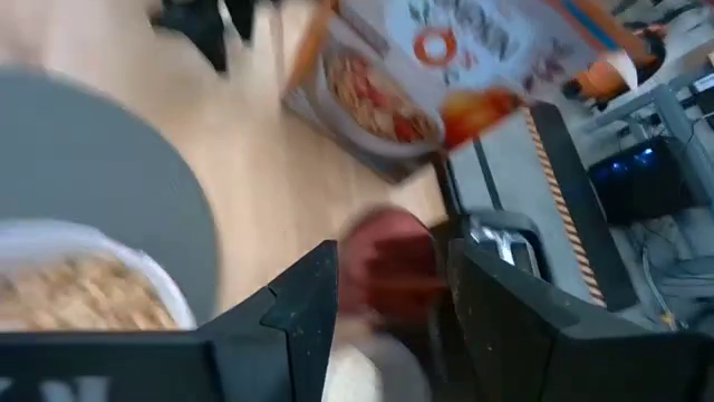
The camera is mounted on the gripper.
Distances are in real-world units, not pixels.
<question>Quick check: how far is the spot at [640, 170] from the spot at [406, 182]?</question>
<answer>2.570 metres.</answer>
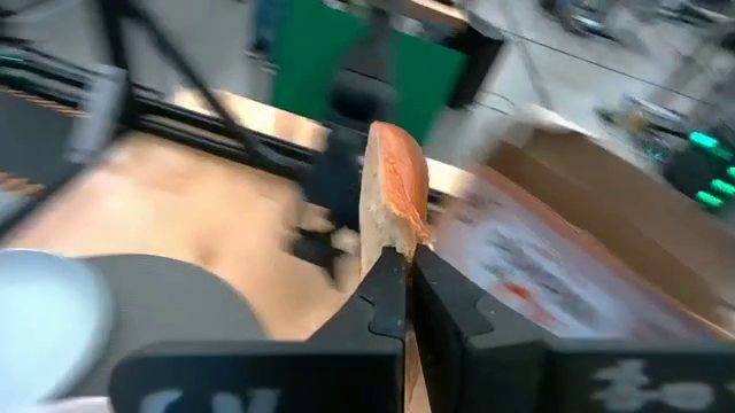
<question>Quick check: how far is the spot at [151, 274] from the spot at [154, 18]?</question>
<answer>0.344 metres.</answer>
